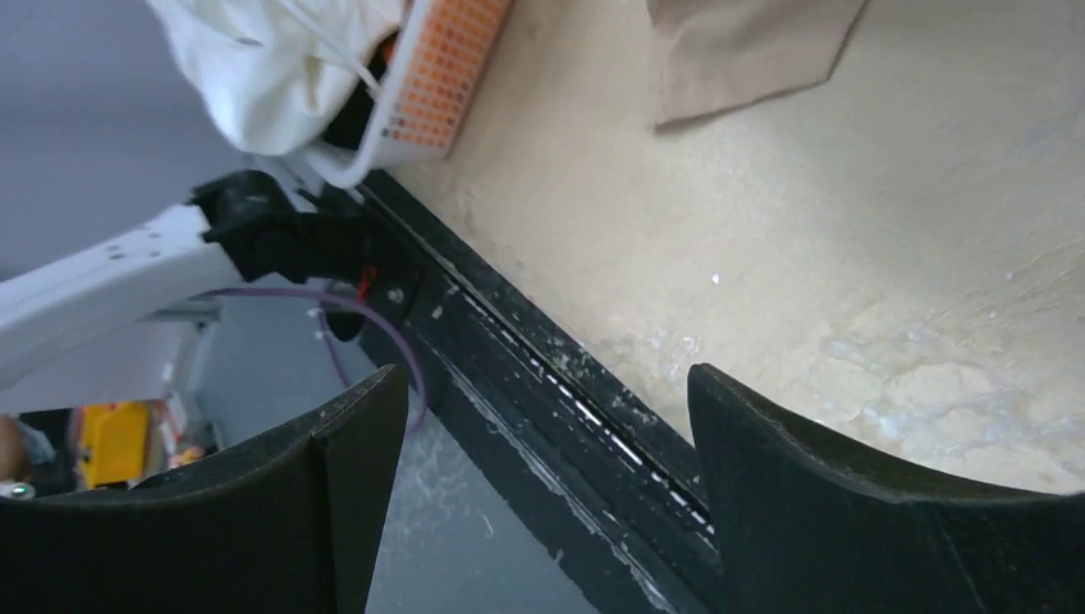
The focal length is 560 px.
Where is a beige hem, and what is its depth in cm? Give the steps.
Pixel: (742, 51)
Edges: (653, 63), (836, 63)
Size in pixels = 836 - 653 = 183 px
Physical size ≈ 10.9 cm
Distance = focal length · physical size / size in pixels = 560 · 10.9 / 183 = 33.4 cm
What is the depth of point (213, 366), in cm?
80.0
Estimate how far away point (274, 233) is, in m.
0.454
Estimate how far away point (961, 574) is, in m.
0.054
